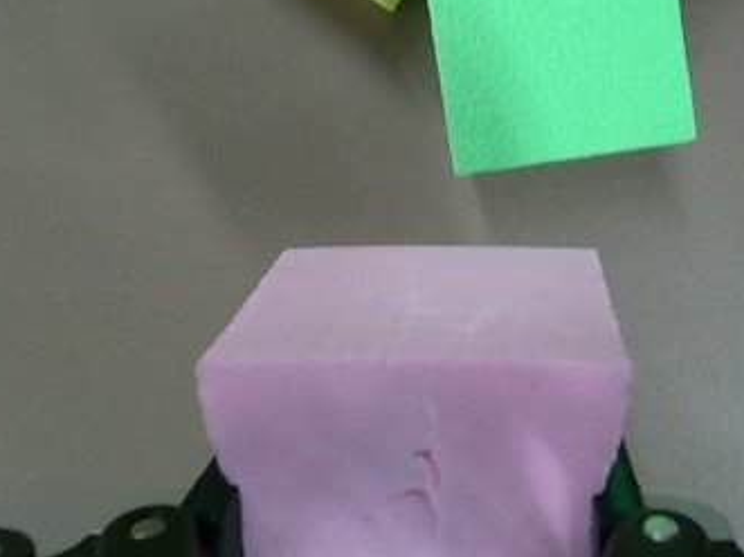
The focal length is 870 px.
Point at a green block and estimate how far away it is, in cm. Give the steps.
Location: (554, 3)
Opposite edges: (436, 50), (679, 15)
Apparent size = √((679 − 436)² + (50 − 15)²) = 246 px
Actual size ≈ 5.8 cm
Distance = focal length × actual size ÷ apparent size = 870 × 5.8 ÷ 246 = 20.5 cm
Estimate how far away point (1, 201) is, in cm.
27.8
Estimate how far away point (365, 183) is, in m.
0.275
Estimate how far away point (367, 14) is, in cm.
27.0
